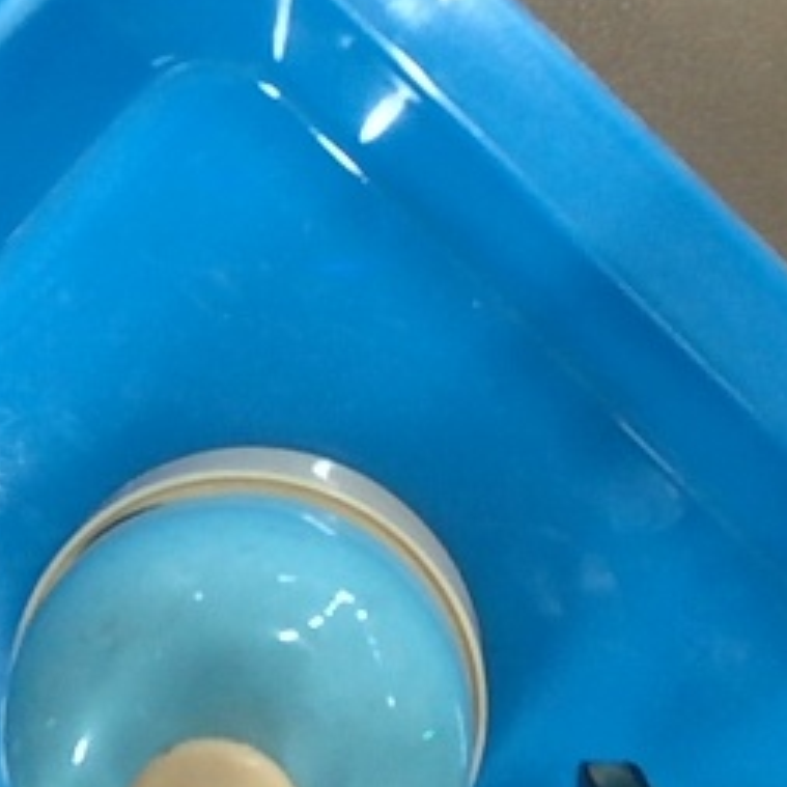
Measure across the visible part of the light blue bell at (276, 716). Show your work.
Actual span ≈ 5.8 cm
Edge pixels: (13, 664), (477, 757)
Apparent span = √((477 - 13)² + (757 - 664)²) = 473 px
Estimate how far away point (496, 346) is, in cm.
16.5
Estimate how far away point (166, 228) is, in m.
0.17
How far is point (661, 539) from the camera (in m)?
0.17
